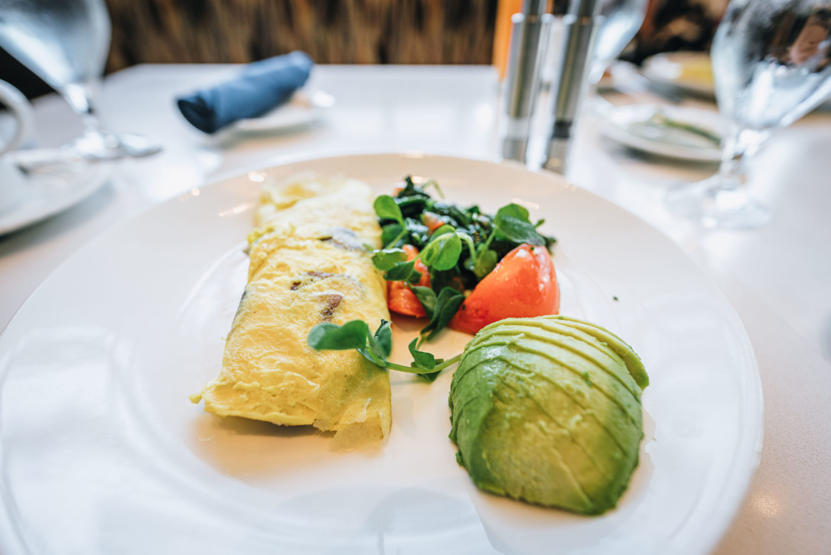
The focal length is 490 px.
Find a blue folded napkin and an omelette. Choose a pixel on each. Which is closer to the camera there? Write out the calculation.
Blue folded napkin: pixel (248, 92), depth ≈ 43.4 cm
Omelette: pixel (298, 301), depth ≈ 22.8 cm
Compare the depths: 22.8 < 43.4
Closer to the camera: omelette
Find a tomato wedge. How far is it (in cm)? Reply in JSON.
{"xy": [512, 290], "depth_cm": 23.4}
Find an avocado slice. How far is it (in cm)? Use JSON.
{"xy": [548, 412], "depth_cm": 17.0}
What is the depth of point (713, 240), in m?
0.306
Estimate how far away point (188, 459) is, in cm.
17.8
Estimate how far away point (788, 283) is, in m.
0.269
